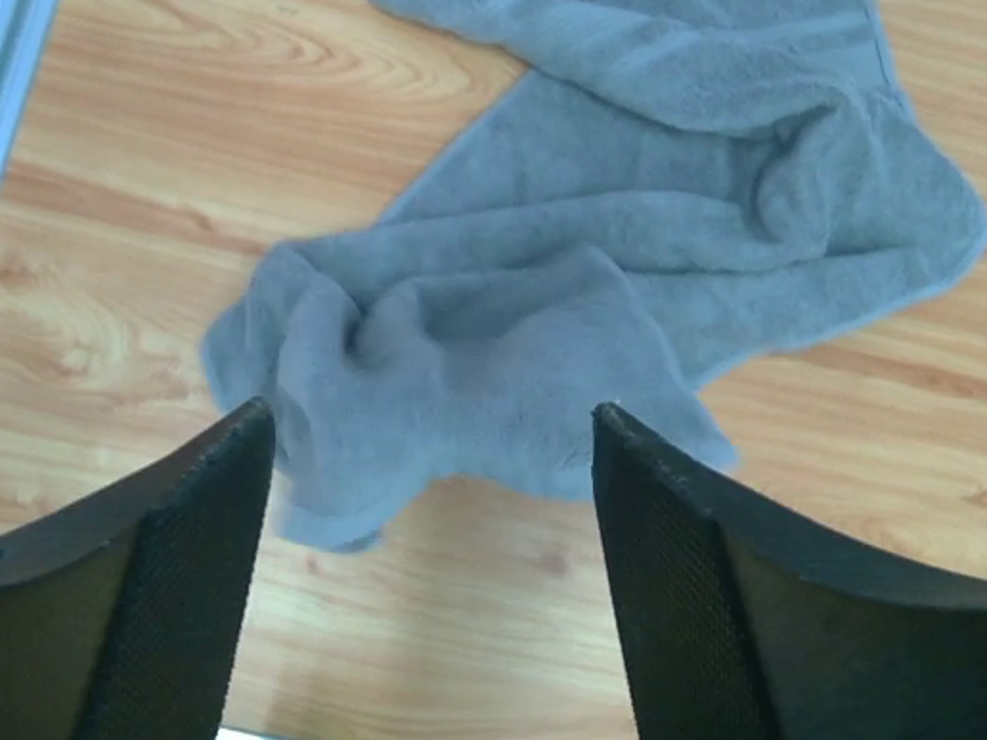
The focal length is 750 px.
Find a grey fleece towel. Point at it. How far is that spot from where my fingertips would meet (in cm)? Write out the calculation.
Where the fingertips would meet: at (431, 416), depth ~ 14.9 cm
Grey fleece towel: at (706, 184), depth ~ 44.4 cm
Forward = object depth - fingertip depth = 44.4 - 14.9 = 29.5 cm
Right of the fingertips ~ 16.2 cm
Down from the fingertips ~ -9.7 cm
Distance = sqrt(forward**2 + right**2 + down**2) = sqrt(29.5**2 + 16.2**2 + (-9.7)**2) = 35.0 cm
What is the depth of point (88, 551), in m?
0.07
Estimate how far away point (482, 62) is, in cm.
44.4
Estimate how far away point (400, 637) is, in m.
0.40
